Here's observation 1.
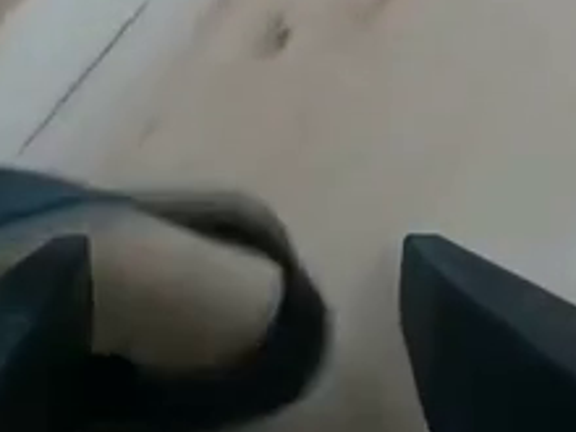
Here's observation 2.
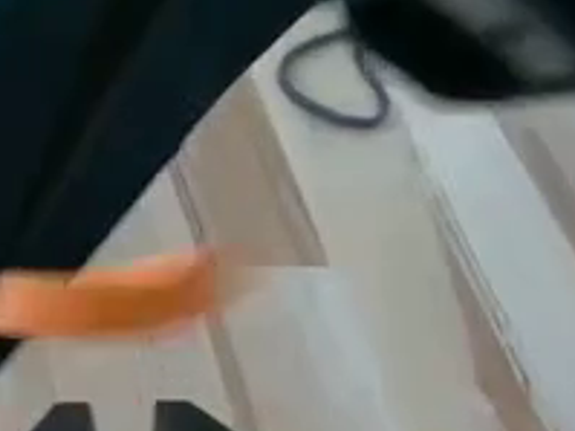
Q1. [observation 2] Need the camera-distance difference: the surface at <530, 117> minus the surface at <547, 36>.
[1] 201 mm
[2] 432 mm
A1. [1] 201 mm

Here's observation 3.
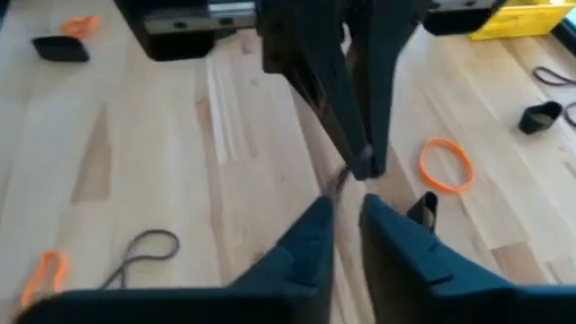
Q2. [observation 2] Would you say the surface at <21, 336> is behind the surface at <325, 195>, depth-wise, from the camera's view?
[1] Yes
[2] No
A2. [2] No

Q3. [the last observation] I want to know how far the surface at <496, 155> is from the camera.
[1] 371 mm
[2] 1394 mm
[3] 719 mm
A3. [1] 371 mm

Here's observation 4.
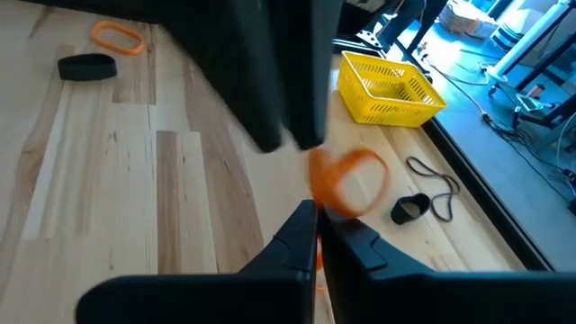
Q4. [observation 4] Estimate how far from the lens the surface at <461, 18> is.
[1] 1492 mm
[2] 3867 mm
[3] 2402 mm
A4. [2] 3867 mm

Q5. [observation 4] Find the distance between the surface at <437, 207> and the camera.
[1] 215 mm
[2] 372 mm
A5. [2] 372 mm

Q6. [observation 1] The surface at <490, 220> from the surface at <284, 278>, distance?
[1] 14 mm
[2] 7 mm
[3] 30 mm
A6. [3] 30 mm

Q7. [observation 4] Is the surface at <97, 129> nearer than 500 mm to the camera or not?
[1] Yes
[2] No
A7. [1] Yes

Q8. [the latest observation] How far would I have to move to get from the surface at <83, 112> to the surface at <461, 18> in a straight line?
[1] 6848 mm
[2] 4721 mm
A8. [2] 4721 mm

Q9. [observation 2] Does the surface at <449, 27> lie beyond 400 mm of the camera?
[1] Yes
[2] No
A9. [2] No

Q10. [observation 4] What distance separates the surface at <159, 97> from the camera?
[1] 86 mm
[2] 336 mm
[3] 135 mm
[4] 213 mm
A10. [2] 336 mm

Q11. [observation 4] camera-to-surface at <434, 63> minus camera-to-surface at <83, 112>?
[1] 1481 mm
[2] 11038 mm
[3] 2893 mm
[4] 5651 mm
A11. [3] 2893 mm

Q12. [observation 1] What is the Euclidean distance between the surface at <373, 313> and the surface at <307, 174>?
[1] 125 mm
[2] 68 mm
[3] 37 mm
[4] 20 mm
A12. [4] 20 mm

